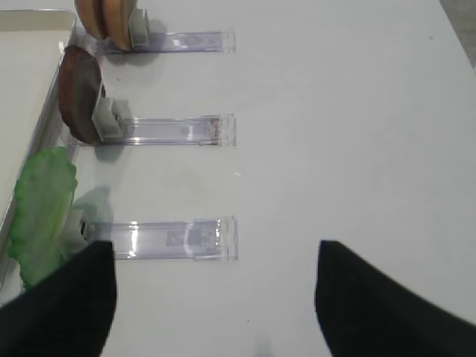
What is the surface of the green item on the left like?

wrinkled and bumpy

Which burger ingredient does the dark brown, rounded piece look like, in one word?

patty

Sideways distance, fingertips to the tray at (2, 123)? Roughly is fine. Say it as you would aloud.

nine inches to the left

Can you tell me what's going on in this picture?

Burger pieces, including a green lettuce leaf and a brown patty, stand along the left of a pale table beside three clear plastic strips, with two dark gripper fingers in the foreground.

